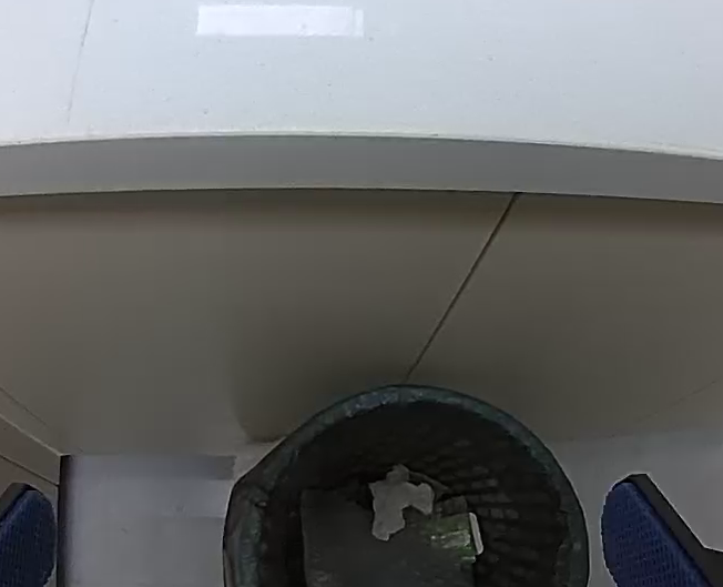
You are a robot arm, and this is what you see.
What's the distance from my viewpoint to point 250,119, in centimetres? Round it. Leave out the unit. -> 23
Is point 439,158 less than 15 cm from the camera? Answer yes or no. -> no
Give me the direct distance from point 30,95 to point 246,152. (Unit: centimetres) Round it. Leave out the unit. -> 9
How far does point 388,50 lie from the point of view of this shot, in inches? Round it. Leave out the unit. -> 10
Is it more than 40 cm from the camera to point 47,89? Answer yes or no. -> no
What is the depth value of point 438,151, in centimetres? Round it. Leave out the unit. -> 25
